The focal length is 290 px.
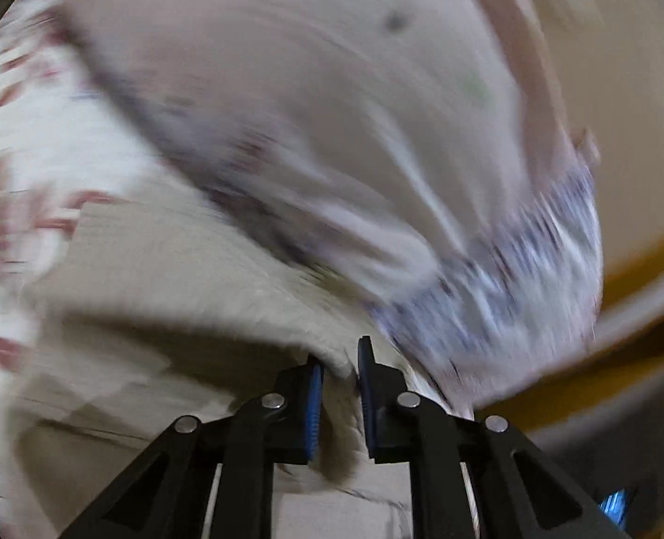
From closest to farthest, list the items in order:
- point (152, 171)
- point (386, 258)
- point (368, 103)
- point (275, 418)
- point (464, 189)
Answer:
point (275, 418), point (368, 103), point (152, 171), point (464, 189), point (386, 258)

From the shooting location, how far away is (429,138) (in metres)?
0.171

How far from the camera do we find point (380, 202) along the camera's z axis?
20.9cm

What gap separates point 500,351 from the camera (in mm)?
380

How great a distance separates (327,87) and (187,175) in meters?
0.126

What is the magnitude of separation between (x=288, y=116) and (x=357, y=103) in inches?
1.63

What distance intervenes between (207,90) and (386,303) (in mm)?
244

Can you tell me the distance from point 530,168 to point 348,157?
0.634 feet

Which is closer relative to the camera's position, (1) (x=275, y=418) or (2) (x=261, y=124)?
(1) (x=275, y=418)

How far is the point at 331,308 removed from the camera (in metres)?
0.269

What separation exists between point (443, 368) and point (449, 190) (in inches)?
12.27

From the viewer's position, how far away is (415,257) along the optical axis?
25.9cm

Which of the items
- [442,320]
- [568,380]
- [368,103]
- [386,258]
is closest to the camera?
[368,103]

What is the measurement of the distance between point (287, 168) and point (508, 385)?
0.537m

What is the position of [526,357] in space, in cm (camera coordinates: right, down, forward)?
(33.6, 15.1, 39.6)

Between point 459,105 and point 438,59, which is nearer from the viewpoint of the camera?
point 438,59

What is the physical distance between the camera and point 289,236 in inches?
9.09

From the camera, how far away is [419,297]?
1.158 ft

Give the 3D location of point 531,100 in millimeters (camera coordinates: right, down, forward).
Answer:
(161, -141, 162)

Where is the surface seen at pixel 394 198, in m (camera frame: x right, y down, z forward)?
(0.046, -0.053, 0.206)

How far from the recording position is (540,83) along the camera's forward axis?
14.6 centimetres

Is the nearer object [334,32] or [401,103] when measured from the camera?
[334,32]

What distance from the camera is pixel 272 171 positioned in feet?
0.589
